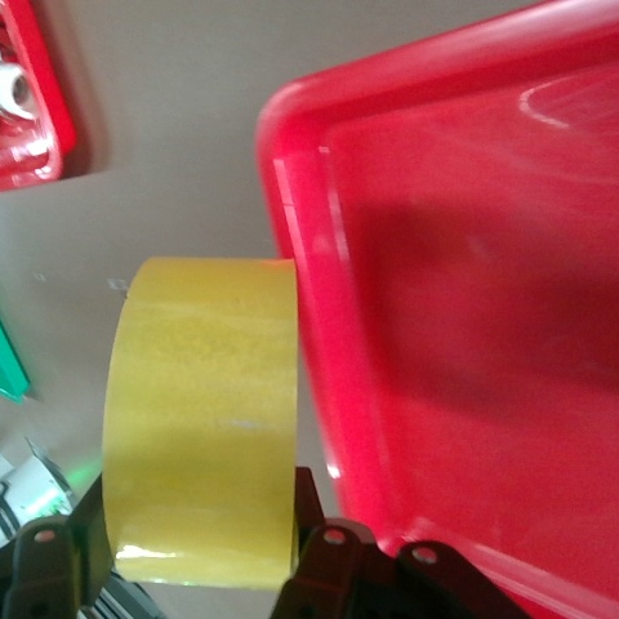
**Let's figure out how wide the roll @ [201, 399] is.**
~0.048 metres.

**From end to end, how long is the roll @ [201, 399]?**
~0.089 metres.

